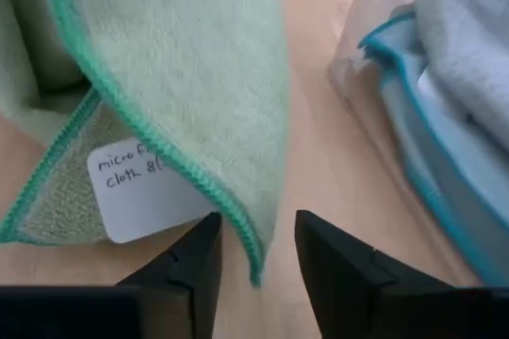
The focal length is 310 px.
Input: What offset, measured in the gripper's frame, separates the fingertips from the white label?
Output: 4.7 centimeters to the left, 1.4 centimeters up and 1.1 centimeters forward in the gripper frame.
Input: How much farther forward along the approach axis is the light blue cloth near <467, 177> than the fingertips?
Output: 4.1 centimeters or so.
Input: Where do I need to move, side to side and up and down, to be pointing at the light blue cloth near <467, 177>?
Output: Go 10.6 centimeters to the right and 0.1 centimeters up.
